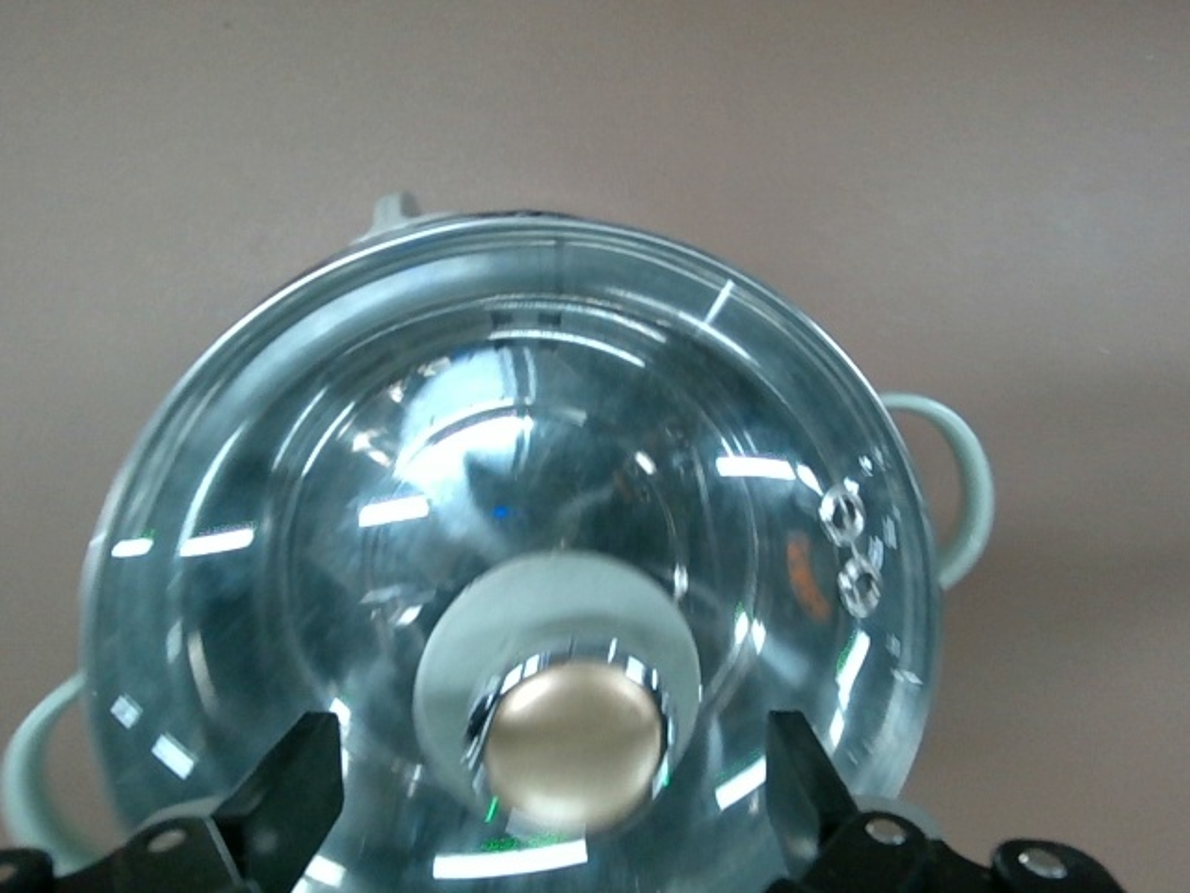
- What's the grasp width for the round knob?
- Close to 1.6 in.
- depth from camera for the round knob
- It's about 6.1 in away.
